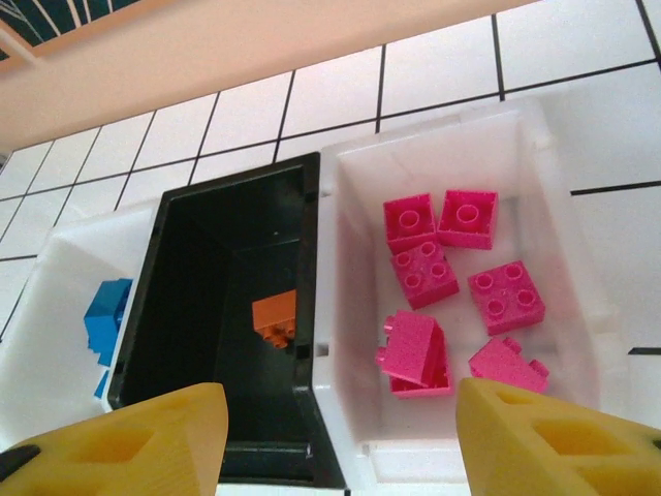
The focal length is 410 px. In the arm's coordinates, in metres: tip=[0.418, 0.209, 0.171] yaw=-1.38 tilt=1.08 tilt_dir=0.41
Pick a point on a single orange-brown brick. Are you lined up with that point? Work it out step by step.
Single orange-brown brick: pixel (277, 315)
Spot straight below the gripper: (434, 454)
Error right in the picture: about -0.088 m
Error up in the picture: about 0.084 m
Picture right, in the arm's axes = (cos(yaw), sin(yaw)) = (cos(-1.38), sin(-1.38)) = (0.190, -0.982)
Picture up, in the arm's axes = (-sin(yaw), cos(yaw)) = (0.982, 0.190)
Move = error right * picture right + error up * picture up = -0.088 * (0.190, -0.982) + 0.084 * (0.982, 0.190) = (0.066, 0.102) m
Goal = tip + move = (0.418, 0.209) + (0.066, 0.102) = (0.484, 0.311) m
Length of the move = sqrt(0.066^2 + 0.102^2) = 0.121 m
Lined up (within 0.02 m)? 0.121 >= 0.02, so no
